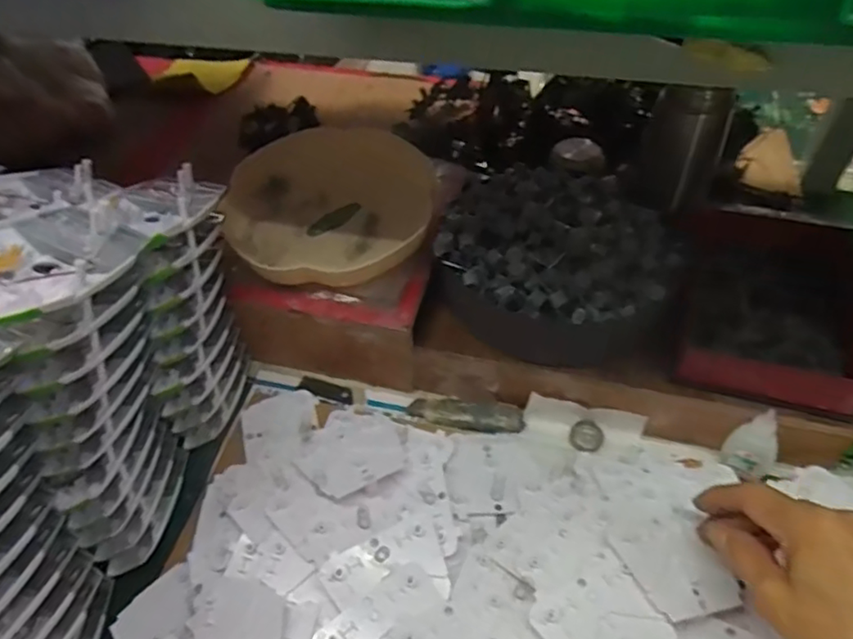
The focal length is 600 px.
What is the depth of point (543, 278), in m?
0.507
